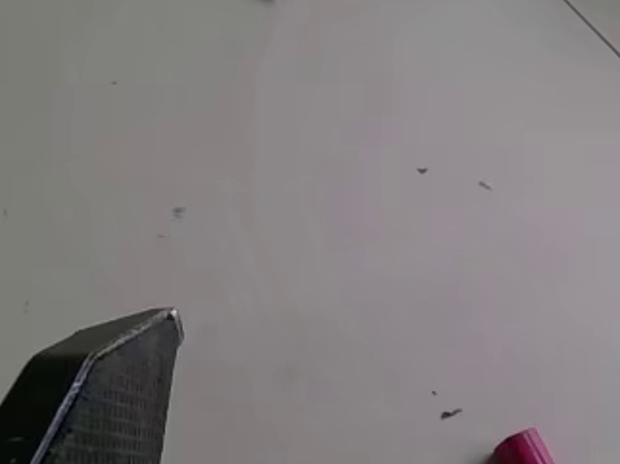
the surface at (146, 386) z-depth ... 9.0 centimetres.
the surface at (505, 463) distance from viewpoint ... 19.4 centimetres.
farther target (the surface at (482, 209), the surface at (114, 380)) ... The surface at (482, 209).
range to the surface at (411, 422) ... 20.0 centimetres.
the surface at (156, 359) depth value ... 9.5 centimetres.
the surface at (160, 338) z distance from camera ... 9.7 centimetres.
